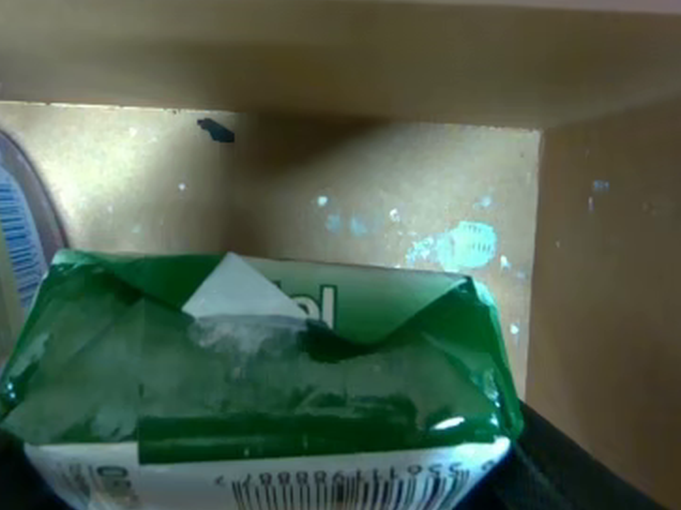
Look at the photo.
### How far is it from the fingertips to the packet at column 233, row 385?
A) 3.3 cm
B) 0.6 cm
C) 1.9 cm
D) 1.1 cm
A

